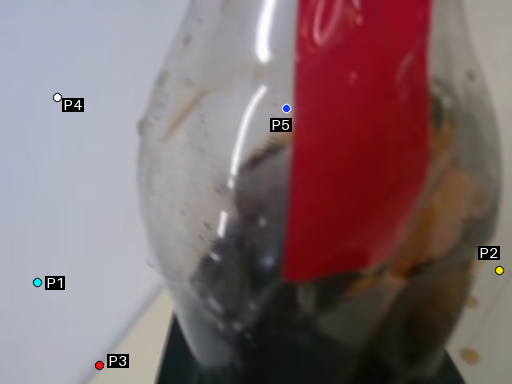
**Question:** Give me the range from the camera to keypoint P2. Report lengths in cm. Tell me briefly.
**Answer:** I'd say 20.1 centimeters.

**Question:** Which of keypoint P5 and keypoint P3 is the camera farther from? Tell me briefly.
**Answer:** The more distant is keypoint P3.

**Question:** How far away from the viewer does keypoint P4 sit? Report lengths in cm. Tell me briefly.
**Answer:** Roughly 38.9 centimeters.

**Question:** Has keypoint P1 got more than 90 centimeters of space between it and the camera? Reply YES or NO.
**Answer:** NO

